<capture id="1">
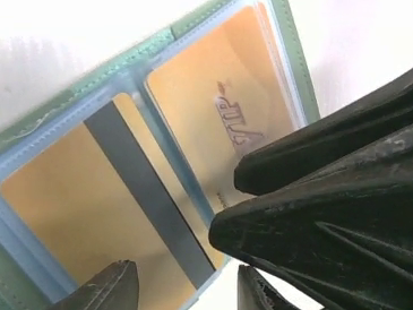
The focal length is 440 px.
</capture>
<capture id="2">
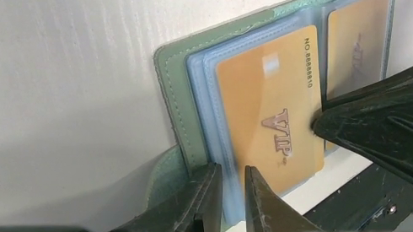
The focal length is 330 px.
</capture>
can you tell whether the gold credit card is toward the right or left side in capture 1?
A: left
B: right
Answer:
A
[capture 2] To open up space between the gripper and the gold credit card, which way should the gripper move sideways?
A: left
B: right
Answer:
A
